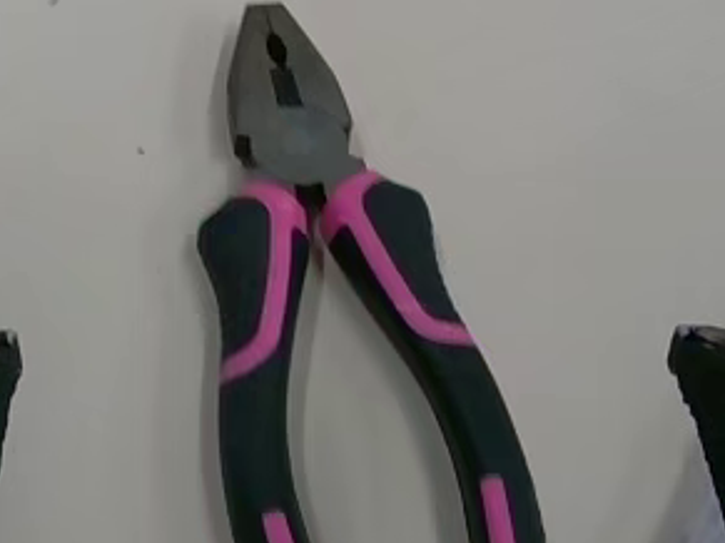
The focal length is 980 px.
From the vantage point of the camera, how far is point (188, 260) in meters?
0.217

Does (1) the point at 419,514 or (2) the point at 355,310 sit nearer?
(1) the point at 419,514

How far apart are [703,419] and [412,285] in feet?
0.343

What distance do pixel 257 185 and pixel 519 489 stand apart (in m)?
0.083

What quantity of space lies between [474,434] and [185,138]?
0.338 feet

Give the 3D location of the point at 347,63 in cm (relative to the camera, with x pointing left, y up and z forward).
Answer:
(0.5, 5.3, 25.6)

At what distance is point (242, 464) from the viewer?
17.8 cm

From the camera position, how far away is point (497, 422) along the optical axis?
0.614ft

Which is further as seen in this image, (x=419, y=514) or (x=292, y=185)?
(x=292, y=185)

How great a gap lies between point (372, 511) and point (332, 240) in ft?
0.184

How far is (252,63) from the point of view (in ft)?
0.751

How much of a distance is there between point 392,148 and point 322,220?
1.59 inches

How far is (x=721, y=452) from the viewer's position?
97mm

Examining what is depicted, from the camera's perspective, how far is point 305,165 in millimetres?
216

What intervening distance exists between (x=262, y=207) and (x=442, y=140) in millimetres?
60

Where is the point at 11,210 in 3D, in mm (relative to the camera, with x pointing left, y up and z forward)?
(81, 14, 219)

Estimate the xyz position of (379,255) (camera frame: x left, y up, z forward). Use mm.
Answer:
(-3, 3, 204)

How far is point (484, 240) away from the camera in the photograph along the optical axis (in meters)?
0.229

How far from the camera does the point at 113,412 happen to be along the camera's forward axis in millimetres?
194

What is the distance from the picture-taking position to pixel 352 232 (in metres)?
0.205
